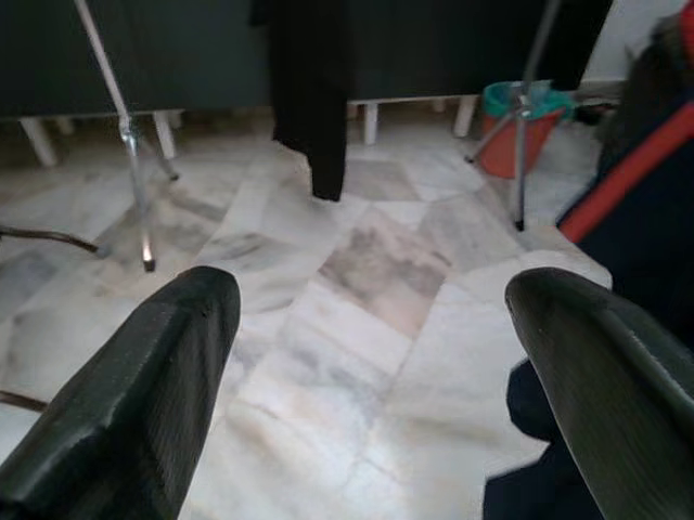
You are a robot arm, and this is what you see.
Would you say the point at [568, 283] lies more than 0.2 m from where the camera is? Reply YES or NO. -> NO.
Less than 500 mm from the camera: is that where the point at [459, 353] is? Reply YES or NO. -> NO.
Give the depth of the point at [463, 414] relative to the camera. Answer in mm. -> Approximately 873 mm.
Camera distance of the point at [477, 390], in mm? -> Approximately 912 mm.
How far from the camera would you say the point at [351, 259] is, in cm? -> Approximately 118.8 cm.
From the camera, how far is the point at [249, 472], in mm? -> Approximately 774 mm.
